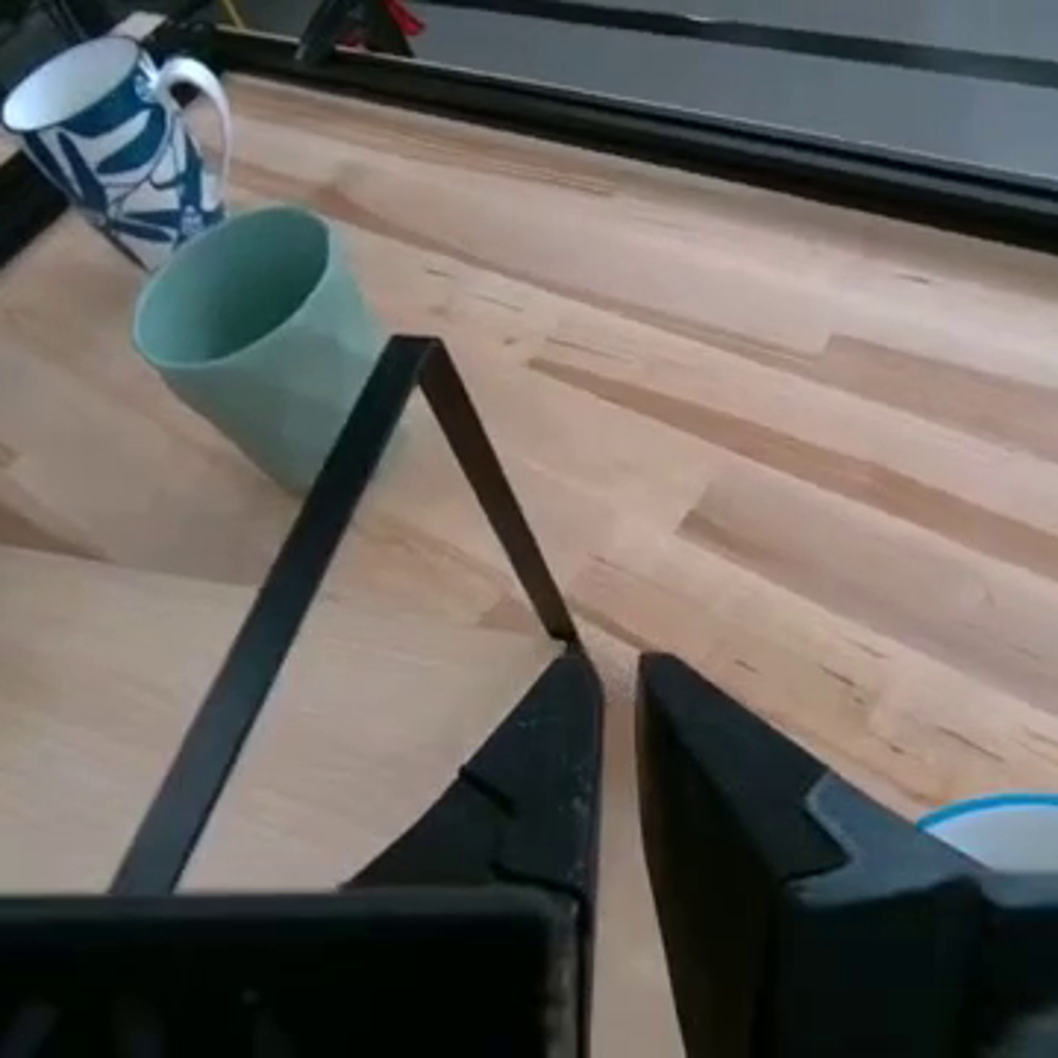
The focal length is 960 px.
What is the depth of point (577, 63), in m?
2.155
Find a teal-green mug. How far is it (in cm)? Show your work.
Pixel: (248, 298)
Opposite edges: (203, 414), (342, 255)
Apparent size = sqrt((342 - 203)^2 + (414 - 255)^2) = 211 px
True size ≈ 8.2 cm
Depth = focal length * true size / apparent size = 960 * 8.2 / 211 = 37.3 cm
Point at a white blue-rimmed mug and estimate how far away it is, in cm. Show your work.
Pixel: (89, 113)
Opposite edges: (71, 198), (207, 68)
Apparent size = sqrt((207 - 71)^2 + (198 - 68)^2) = 188 px
True size ≈ 10.1 cm
Depth = focal length * true size / apparent size = 960 * 10.1 / 188 = 51.6 cm
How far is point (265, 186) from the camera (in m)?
0.588
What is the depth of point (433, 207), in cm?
52.6
